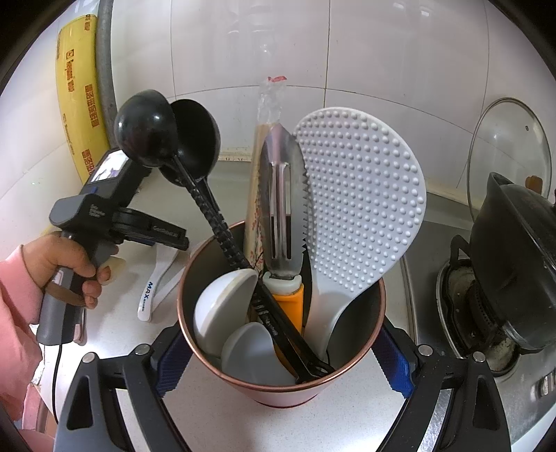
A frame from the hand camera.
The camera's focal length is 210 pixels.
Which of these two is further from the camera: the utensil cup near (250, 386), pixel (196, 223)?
pixel (196, 223)
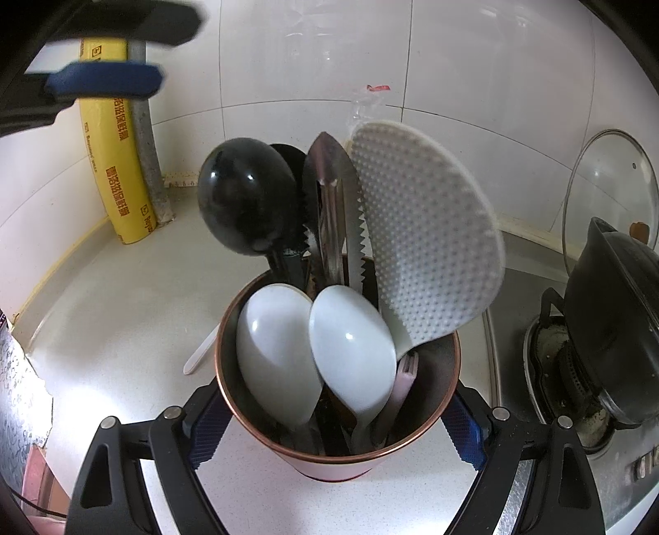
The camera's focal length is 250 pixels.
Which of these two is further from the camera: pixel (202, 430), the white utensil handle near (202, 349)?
white utensil handle near (202, 349)
